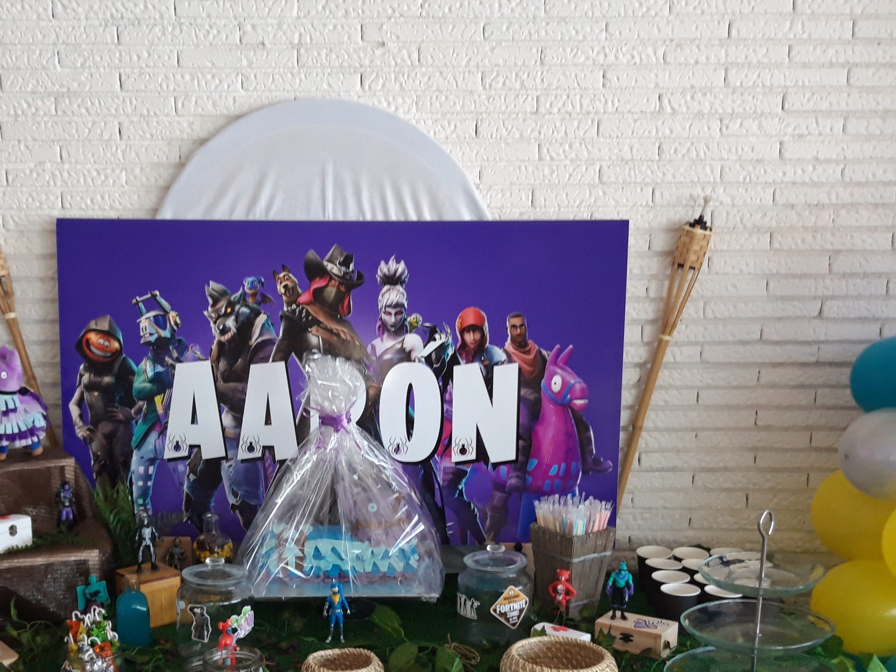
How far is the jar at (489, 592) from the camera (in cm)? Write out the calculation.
Opposite edges: (493, 549), (493, 646)
Physical size ~ 17.8 cm
Size in the image = 646 - 549 = 97 px
Focal length ~ 1200 px
Depth = focal length * physical size / size in the image = 1200 * 17.8 / 97 = 220.2 cm
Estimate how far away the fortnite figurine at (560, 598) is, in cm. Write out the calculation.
Opposite edges: (556, 569), (569, 616)
Physical size ~ 9.1 cm
Size in the image = sqrt((569 - 556)**2 + (616 - 569)**2) = 49 px
Depth = focal length * physical size / size in the image = 1200 * 9.1 / 49 = 222.9 cm
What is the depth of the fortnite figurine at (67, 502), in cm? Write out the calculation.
Opposite edges: (63, 480), (68, 532)
Physical size ~ 10.3 cm
Size in the image = sqrt((68 - 63)**2 + (532 - 480)**2) = 52 px
Depth = focal length * physical size / size in the image = 1200 * 10.3 / 52 = 237.7 cm
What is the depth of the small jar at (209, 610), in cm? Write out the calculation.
Opposite edges: (198, 564), (198, 671)
Physical size ~ 18.8 cm
Size in the image = 671 - 564 = 107 px
Depth = focal length * physical size / size in the image = 1200 * 18.8 / 107 = 210.8 cm
